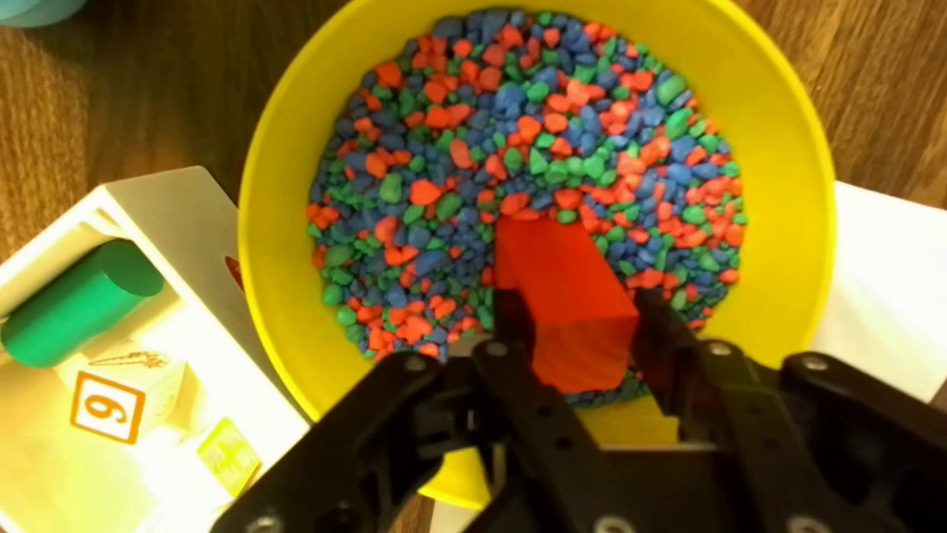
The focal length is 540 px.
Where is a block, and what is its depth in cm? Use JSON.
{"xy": [550, 265], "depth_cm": 16.6}
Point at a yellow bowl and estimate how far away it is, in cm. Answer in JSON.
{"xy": [701, 35], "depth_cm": 15.1}
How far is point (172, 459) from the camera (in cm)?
25.4
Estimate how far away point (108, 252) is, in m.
0.220
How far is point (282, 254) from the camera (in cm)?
17.7
